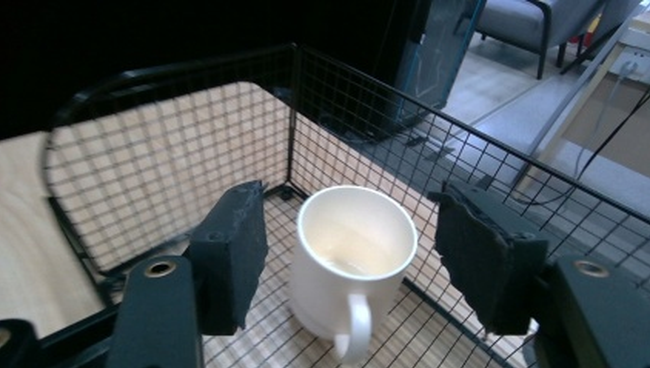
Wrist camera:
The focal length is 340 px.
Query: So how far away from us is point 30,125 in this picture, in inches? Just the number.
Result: 27
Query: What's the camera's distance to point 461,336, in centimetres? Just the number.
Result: 28
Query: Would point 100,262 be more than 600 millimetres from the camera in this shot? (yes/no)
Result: No.
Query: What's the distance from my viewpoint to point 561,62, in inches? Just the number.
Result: 109
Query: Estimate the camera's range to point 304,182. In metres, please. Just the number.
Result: 0.40
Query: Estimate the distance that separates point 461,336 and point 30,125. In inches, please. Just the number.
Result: 34
